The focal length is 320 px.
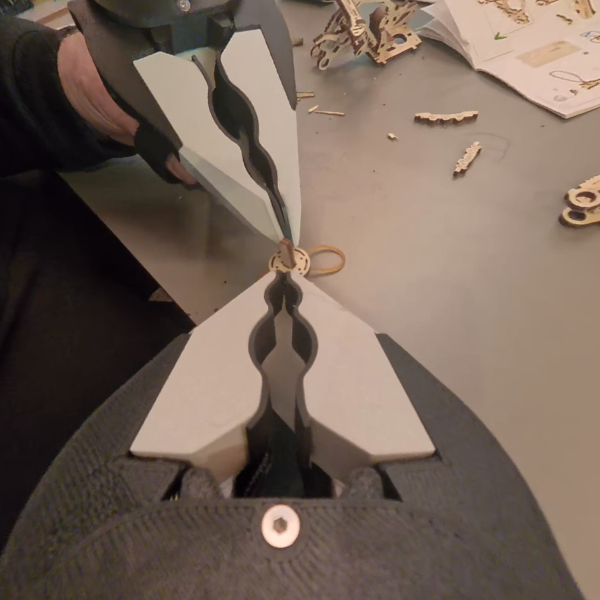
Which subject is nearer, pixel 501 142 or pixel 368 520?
pixel 368 520

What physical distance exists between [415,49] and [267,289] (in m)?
0.305

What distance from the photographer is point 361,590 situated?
0.141 feet

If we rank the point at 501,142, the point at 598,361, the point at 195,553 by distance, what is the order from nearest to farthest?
the point at 195,553, the point at 598,361, the point at 501,142

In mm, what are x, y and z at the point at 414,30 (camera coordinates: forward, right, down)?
(311, 106, -252)

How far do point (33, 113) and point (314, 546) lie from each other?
0.289 metres

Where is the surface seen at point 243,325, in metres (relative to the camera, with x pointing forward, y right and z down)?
(0.098, -0.018, 0.008)

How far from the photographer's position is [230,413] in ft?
0.230

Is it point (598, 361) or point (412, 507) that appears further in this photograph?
point (598, 361)

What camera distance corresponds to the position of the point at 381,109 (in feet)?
0.852

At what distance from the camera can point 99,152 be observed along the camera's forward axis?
0.754ft

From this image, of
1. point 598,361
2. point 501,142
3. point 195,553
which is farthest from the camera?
point 501,142

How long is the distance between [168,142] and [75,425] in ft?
0.516

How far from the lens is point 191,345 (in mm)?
89

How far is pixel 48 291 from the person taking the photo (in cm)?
22.0

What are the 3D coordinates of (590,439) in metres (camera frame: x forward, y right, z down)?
(0.127, 0.111, 0.054)

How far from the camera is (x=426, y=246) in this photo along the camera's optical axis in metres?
0.185

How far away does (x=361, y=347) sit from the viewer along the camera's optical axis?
91 mm

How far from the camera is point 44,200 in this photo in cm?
26.9

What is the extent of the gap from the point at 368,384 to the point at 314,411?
0.053ft

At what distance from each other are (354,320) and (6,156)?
29.2 centimetres

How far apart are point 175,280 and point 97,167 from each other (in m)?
0.168

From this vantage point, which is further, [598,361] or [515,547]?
[598,361]
